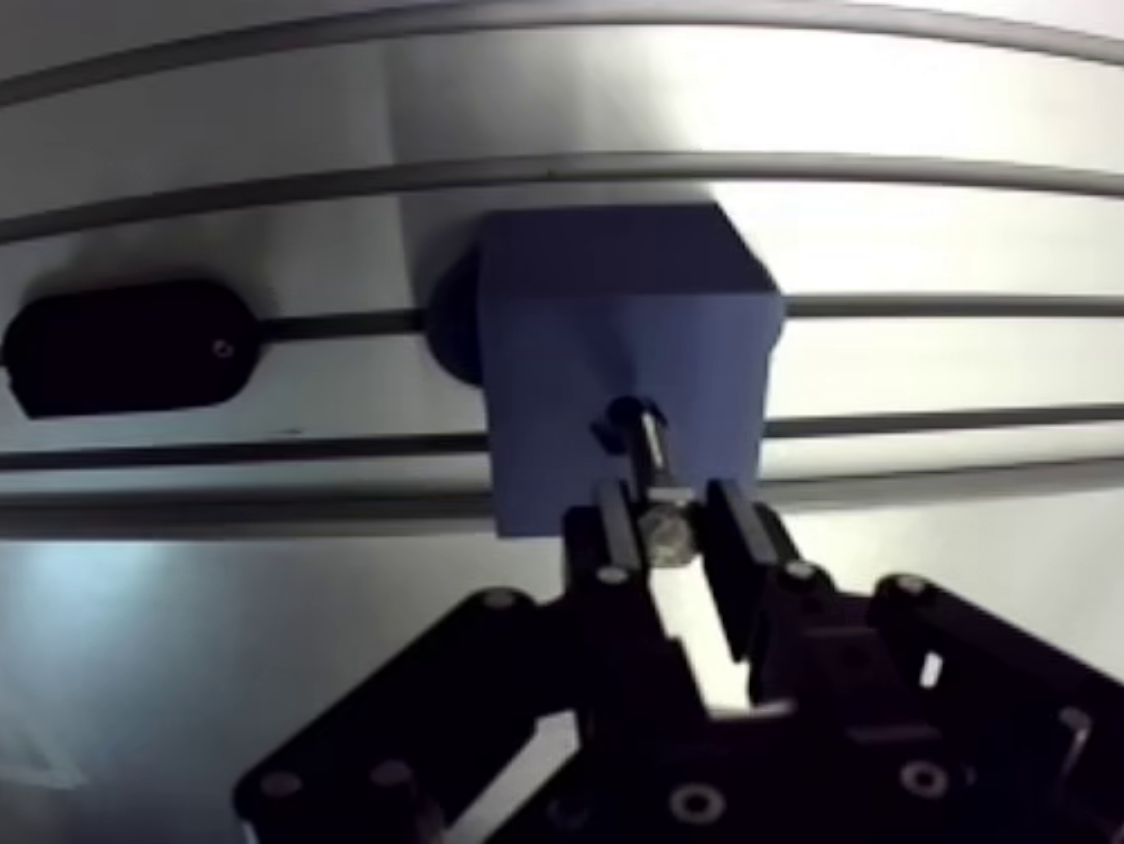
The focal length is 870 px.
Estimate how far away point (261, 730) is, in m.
0.397
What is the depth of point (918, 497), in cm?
31.9
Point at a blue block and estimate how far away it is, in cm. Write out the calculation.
Pixel: (624, 337)
Edges: (477, 386), (783, 309)
Apparent span = sqrt((783 - 477)**2 + (386 - 309)**2) = 316 px
Real span ~ 8.1 cm
Distance from the camera = focal length * real span / apparent span = 870 * 8.1 / 316 = 22.3 cm
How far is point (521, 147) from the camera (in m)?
0.254
